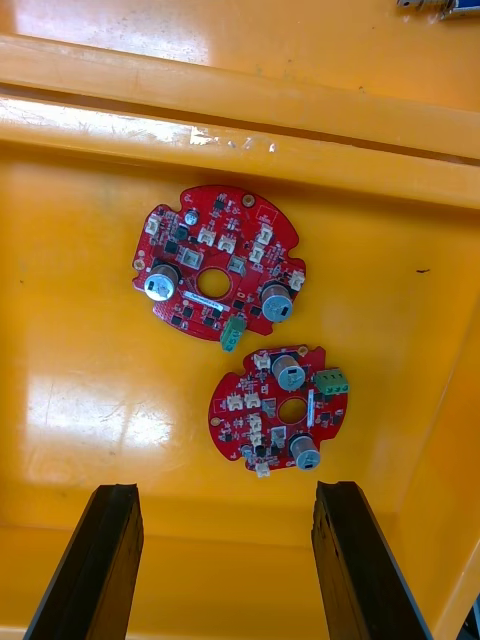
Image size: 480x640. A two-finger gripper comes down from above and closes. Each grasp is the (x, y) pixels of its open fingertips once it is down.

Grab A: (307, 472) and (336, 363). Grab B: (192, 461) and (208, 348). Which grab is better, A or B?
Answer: A

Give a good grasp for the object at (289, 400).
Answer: [[211, 455], [339, 441]]

